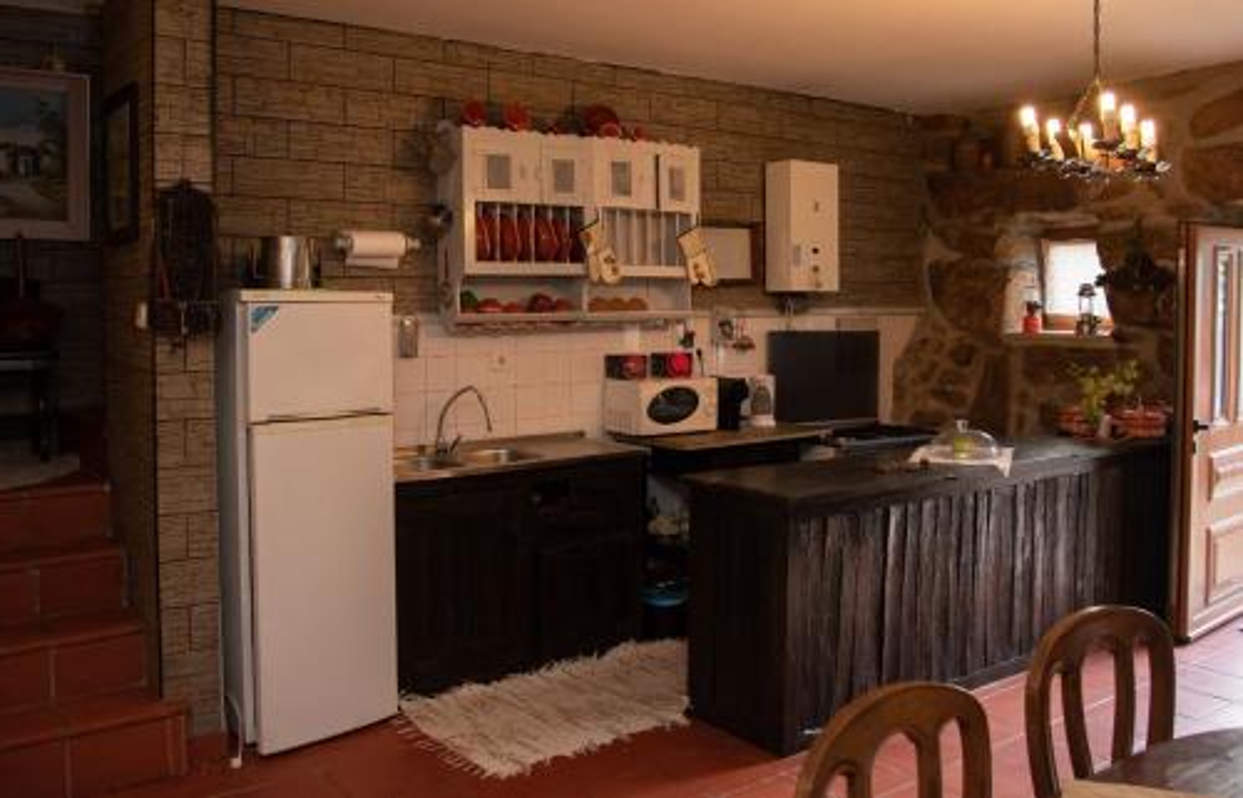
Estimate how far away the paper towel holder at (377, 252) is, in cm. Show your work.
Edges: (334, 245), (420, 248)
Real size: about 34.4 cm
Size in pixels = sqrt((420 - 334)^2 + (248 - 245)^2) = 86 px
Focal length: about 1090 px
Depth = focal length * real size / size in pixels = 1090 * 34.4 / 86 = 436.0 cm
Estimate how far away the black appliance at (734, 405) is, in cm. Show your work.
Edges: (733, 377), (733, 430)
Real size: about 26.9 cm
Size in pixels = 430 - 377 = 53 px
Depth = focal length * real size / size in pixels = 1090 * 26.9 / 53 = 553.2 cm
